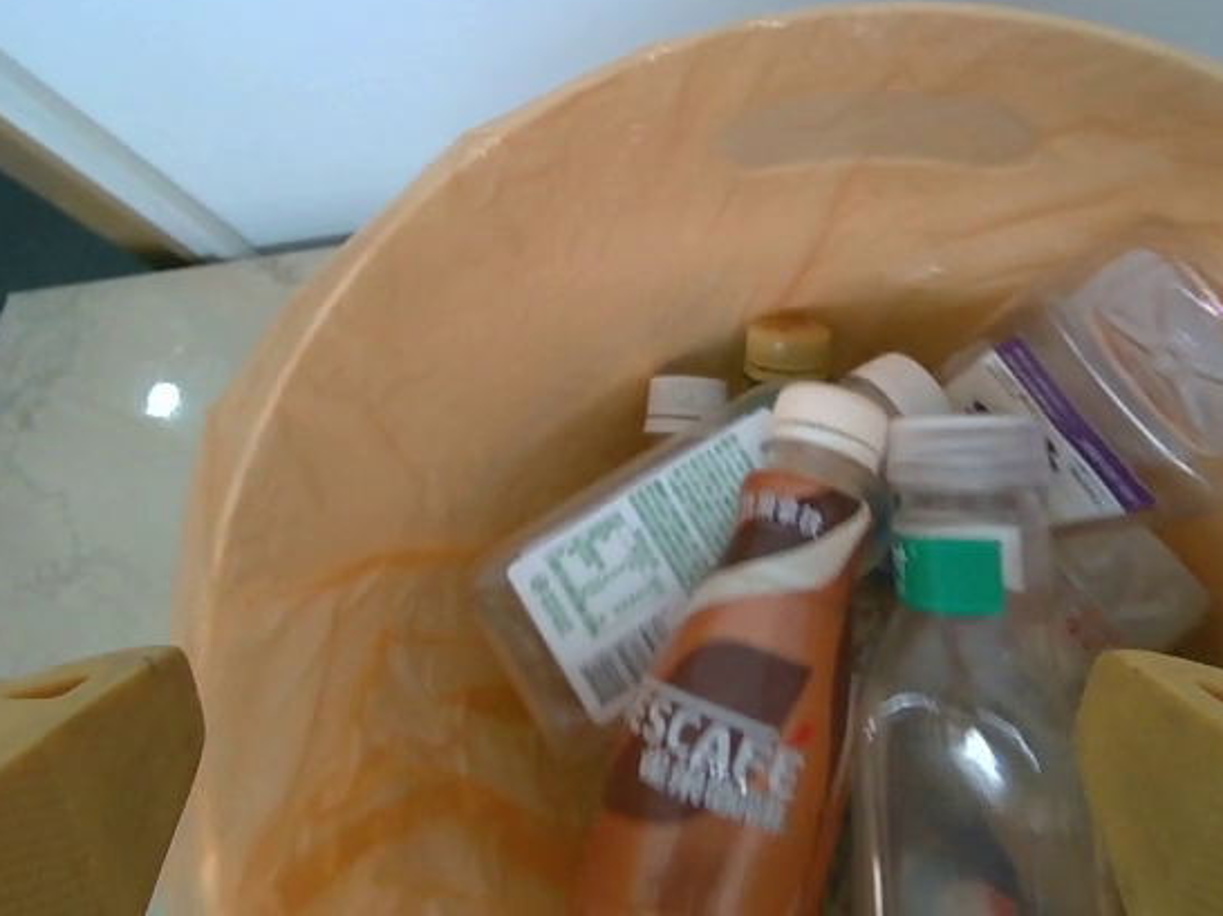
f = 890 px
- Which side edge, left or right, could the green-and-white label seen at (957, 569) reach only after the longer sideways trip?
- left
- A vertical line starts at the photo's centre and slides sideways. To cross the green-and-white label seen at (957, 569) before reaching a side edge, which way should it slide, right or left?
- right
- Which side edge of the image is the bin seen at (872, 166) close to, right or left?
- right
